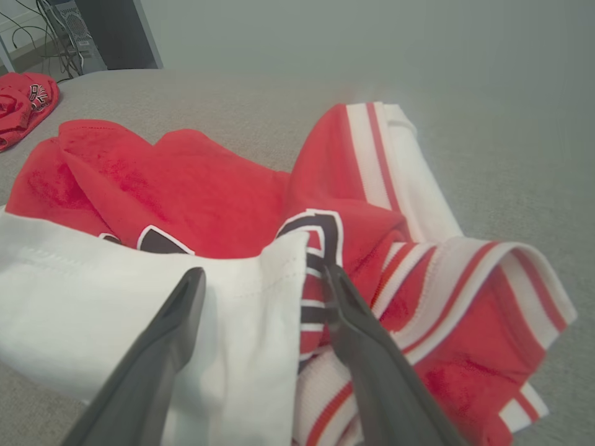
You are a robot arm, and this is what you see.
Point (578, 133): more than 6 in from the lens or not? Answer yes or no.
Yes
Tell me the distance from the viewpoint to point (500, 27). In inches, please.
18.8
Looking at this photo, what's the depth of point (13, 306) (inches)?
3.5
